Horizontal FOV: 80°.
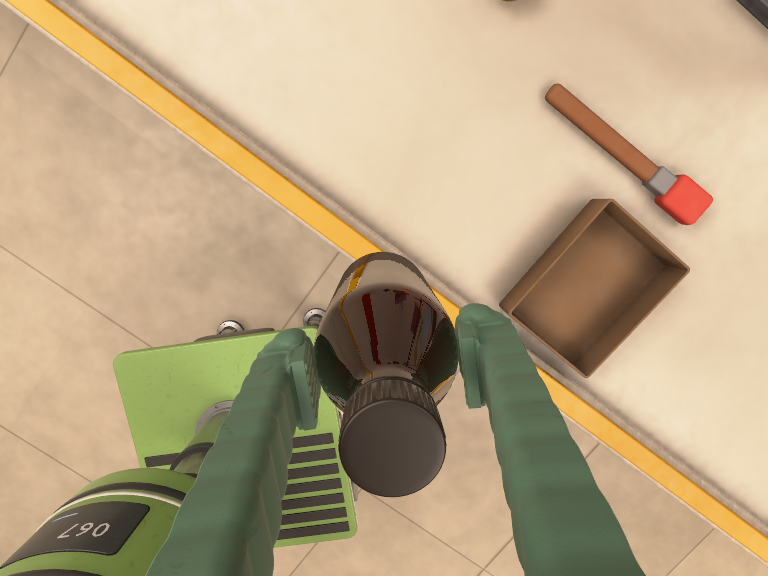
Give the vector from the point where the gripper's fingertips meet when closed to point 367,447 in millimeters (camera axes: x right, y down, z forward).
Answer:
(-7, 14, -90)

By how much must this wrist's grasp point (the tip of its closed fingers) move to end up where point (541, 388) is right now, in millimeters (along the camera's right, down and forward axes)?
(47, -4, -90)

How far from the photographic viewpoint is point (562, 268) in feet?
2.142

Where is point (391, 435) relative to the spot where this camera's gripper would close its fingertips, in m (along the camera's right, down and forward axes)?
(0.001, 0.010, -0.091)

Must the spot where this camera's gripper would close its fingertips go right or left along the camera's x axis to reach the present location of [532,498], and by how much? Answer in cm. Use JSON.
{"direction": "right", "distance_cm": 2.9}

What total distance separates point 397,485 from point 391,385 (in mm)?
31

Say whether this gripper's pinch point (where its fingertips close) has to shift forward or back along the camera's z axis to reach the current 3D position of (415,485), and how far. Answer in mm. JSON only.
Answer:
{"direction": "back", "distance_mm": 87}

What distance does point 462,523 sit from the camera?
176.6 cm

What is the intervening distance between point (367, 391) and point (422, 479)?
0.032 m

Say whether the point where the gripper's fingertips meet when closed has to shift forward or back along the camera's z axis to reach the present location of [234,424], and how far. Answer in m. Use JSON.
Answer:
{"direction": "back", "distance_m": 0.084}

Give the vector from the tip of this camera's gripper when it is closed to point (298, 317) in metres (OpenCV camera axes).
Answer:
(-0.304, 0.069, 1.379)

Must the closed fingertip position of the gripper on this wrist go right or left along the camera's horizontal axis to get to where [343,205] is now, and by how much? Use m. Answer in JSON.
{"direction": "left", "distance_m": 0.059}

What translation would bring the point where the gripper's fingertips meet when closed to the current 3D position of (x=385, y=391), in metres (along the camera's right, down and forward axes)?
(-0.001, -0.002, -0.087)

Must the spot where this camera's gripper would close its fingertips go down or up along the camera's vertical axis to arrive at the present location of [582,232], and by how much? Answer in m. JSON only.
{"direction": "up", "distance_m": 0.108}

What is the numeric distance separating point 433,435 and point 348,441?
0.026 m

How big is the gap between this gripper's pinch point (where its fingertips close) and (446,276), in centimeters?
44.1

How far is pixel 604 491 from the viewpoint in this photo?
1.739 m

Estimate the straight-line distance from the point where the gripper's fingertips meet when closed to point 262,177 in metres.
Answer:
0.416

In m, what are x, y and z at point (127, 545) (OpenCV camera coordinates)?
(-0.316, 0.317, 0.560)

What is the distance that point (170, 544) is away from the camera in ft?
0.315
